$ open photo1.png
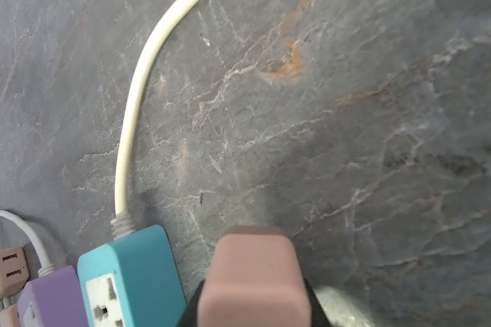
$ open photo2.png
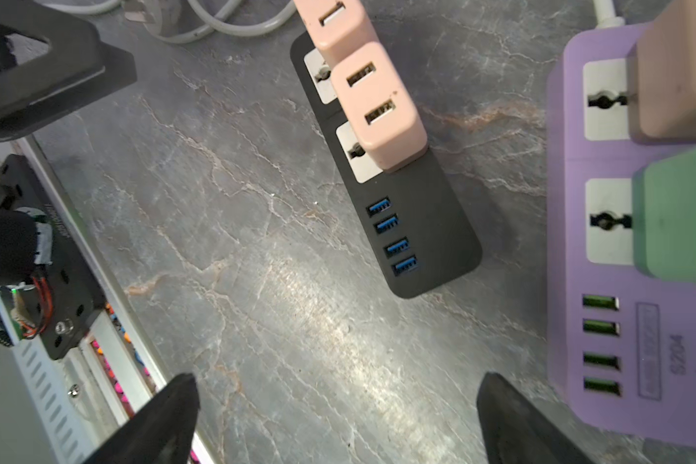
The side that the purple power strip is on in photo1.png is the left.
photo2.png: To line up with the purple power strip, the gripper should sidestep right.
